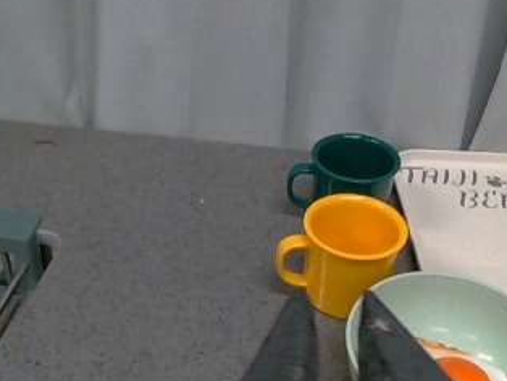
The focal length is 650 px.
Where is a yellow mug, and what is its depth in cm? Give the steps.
Position in the image: (352, 239)
Opposite edges: (303, 215), (380, 279)
Size in pixels = sqrt((380 - 303)**2 + (279 - 215)**2) = 100 px
Actual size ~ 7.2 cm
Depth = focal length * actual size / size in pixels = 650 * 7.2 / 100 = 46.8 cm
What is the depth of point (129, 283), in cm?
51.3
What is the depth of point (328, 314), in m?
0.490
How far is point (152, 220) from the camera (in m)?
0.584
